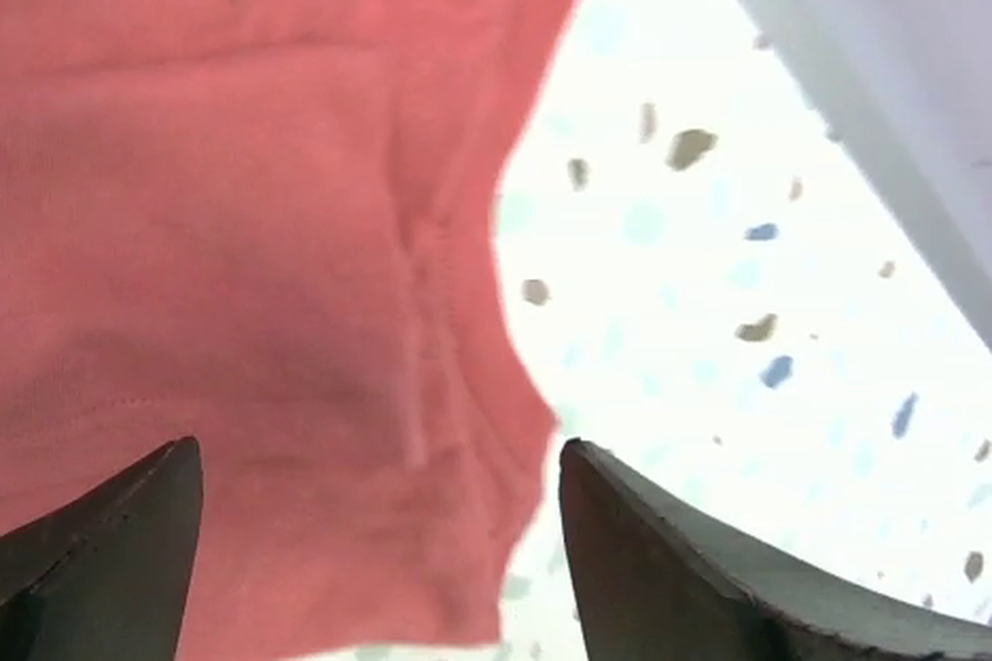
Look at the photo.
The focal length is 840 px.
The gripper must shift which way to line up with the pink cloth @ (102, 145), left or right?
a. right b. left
b
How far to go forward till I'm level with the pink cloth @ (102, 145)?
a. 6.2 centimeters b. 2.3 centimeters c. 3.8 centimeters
a
